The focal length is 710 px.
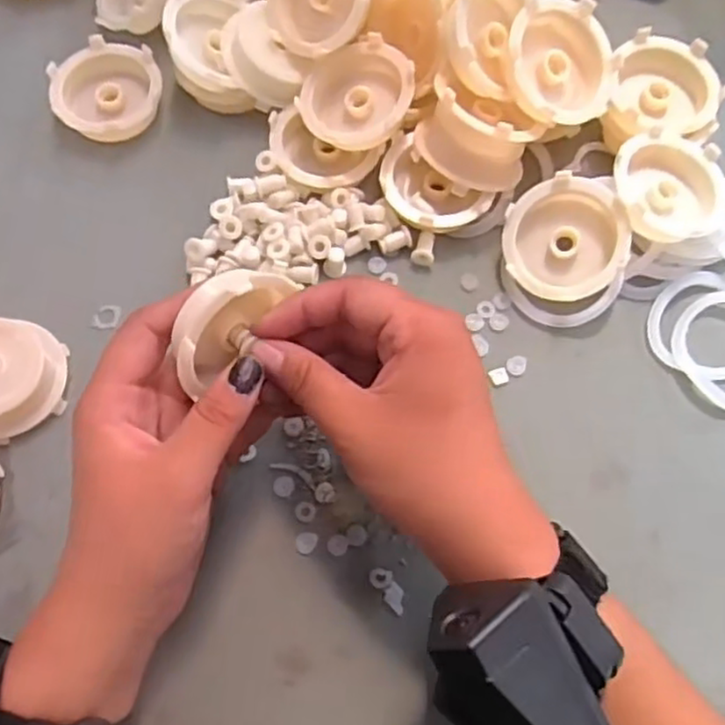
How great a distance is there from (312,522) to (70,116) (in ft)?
0.83

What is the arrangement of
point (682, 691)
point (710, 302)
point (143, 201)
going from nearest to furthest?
point (682, 691), point (710, 302), point (143, 201)

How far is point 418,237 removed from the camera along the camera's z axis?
0.36 m

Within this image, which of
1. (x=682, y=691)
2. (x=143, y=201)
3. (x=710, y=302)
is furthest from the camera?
(x=143, y=201)

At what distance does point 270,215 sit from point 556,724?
0.861ft

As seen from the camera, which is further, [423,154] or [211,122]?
[211,122]

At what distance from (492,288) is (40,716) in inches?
10.52

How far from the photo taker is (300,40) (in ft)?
1.25

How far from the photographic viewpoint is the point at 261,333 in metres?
0.27

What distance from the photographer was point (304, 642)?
0.29m

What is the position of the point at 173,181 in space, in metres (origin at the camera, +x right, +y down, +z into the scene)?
(-0.103, -0.098, 0.394)

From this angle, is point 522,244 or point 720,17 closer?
point 522,244

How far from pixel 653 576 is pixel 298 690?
0.530 ft

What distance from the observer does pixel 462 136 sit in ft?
1.15

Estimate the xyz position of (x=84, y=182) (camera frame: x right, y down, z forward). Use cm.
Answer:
(-14.9, -9.6, 38.6)

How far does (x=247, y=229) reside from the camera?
365 millimetres

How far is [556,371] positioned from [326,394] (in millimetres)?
136

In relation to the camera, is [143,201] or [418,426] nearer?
[418,426]

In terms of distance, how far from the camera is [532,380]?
339 millimetres

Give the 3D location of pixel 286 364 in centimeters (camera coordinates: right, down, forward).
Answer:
(-2.9, 0.1, 26.8)

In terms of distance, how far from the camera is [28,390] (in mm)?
317

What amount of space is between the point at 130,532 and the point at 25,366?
0.12 meters

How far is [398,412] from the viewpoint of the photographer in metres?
0.24
